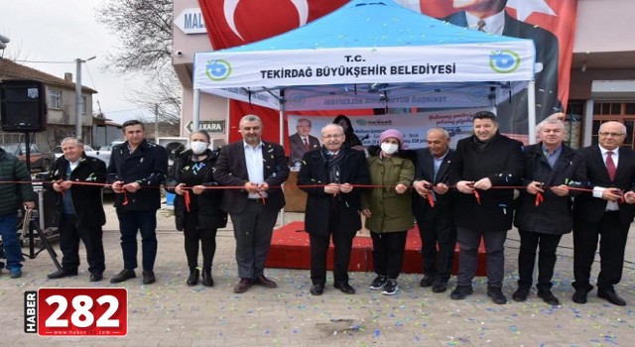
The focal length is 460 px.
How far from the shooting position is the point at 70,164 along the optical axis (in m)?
4.78

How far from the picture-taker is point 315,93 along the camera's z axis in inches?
280

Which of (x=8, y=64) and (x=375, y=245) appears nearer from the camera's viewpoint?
(x=375, y=245)

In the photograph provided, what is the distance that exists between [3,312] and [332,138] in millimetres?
3183

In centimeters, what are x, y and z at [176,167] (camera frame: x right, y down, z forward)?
(-138, -6, 452)

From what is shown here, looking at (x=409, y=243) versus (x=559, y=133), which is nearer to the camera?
(x=559, y=133)

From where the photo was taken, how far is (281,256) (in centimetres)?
530

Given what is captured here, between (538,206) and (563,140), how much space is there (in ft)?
2.05

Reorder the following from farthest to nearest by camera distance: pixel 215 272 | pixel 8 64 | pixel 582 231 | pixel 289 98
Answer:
pixel 8 64
pixel 289 98
pixel 215 272
pixel 582 231

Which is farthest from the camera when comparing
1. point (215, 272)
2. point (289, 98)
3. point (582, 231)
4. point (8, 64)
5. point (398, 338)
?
point (8, 64)

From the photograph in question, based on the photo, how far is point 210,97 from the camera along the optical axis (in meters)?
12.2

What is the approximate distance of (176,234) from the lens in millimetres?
7793

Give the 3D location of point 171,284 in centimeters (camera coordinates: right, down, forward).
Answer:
(-151, 114, 476)

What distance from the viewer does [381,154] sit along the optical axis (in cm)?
449

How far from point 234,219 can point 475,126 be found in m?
2.37

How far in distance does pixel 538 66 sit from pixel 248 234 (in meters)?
6.06

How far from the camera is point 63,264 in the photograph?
195 inches

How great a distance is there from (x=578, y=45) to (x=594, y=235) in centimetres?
699

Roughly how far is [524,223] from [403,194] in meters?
1.07

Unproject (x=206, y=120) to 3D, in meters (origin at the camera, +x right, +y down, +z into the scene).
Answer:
(-2.92, -1.40, 12.19)

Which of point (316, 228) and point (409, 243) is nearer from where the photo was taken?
point (316, 228)

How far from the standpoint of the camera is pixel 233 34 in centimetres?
952

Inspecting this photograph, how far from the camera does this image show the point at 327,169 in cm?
423
